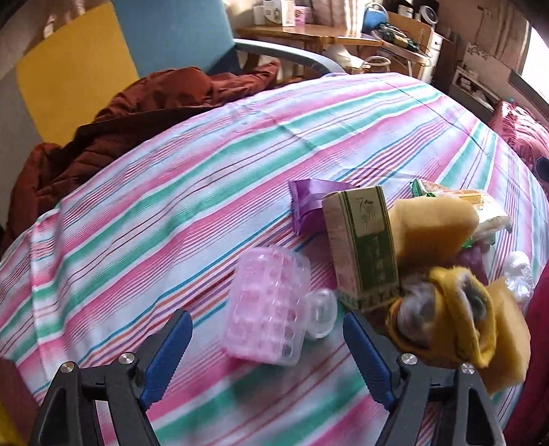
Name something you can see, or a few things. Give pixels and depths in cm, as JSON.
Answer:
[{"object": "striped bedspread", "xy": [198, 197], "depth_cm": 19.7}]

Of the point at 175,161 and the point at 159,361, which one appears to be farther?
the point at 175,161

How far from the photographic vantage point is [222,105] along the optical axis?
0.33m

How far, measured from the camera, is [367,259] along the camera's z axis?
0.390ft

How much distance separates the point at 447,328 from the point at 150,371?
133 mm

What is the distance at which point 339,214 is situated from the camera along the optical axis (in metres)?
0.12

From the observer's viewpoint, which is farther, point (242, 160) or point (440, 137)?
point (440, 137)

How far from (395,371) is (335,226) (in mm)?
86

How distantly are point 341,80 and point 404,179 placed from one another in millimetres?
283

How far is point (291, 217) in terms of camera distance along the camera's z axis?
0.604 feet

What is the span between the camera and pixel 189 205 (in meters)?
0.19

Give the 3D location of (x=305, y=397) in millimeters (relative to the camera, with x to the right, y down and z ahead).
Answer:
(20, 104, 107)

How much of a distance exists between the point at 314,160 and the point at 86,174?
34.7 centimetres

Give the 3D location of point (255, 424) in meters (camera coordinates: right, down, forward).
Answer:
(-0.010, 0.119, 0.096)

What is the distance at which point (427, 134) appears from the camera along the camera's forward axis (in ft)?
0.91

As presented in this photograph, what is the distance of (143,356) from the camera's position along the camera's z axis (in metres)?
0.06

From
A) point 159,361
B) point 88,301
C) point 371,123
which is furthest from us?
point 371,123

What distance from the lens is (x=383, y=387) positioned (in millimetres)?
58
